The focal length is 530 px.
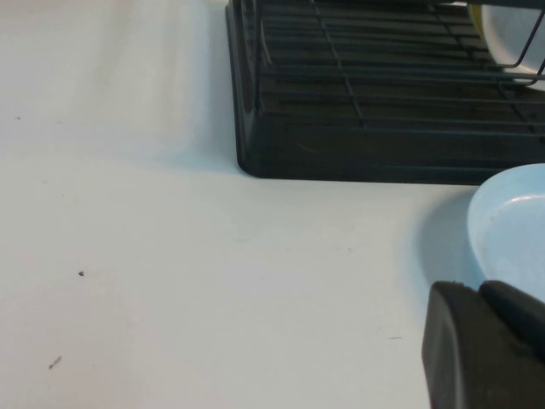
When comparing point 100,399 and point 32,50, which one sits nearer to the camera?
point 100,399

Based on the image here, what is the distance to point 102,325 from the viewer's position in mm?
259

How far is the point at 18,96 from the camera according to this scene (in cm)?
40.0

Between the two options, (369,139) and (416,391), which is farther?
(369,139)

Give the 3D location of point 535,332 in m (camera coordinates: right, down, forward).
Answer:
(0.043, 0.021, 0.088)

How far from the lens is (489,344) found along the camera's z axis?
84 mm

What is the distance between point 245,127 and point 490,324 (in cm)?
27.8

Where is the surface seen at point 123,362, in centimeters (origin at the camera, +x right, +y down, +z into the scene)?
(-6.9, 7.3, 24.4)

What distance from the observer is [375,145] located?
1.163ft

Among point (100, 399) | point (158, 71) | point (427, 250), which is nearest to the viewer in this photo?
point (100, 399)

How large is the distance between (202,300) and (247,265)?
0.114 feet

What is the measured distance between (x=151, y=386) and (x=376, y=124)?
0.220 meters

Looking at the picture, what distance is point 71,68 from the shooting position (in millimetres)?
439

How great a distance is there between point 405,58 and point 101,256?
1.025ft

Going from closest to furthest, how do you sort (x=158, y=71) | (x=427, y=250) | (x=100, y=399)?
1. (x=100, y=399)
2. (x=427, y=250)
3. (x=158, y=71)

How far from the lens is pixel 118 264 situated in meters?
0.289

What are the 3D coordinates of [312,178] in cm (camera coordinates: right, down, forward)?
(2.7, -1.8, 36.0)

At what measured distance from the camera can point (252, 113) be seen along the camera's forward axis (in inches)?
13.29

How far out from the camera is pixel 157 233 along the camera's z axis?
0.310 meters

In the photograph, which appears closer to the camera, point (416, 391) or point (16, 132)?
point (416, 391)

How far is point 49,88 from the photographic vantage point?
1.356 feet

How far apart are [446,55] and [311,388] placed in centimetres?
34.4

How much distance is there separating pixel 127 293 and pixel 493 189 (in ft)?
0.786
